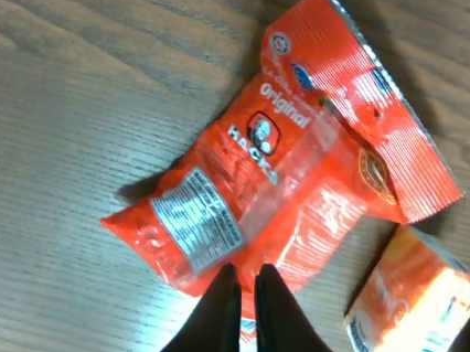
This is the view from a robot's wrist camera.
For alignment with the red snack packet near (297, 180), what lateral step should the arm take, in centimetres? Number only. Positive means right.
2.5
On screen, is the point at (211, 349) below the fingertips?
yes
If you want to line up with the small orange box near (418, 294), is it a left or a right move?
right
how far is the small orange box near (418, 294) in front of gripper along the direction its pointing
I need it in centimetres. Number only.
5.2
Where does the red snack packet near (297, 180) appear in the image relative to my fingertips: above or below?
above
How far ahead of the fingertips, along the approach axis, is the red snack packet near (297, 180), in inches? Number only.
2.8
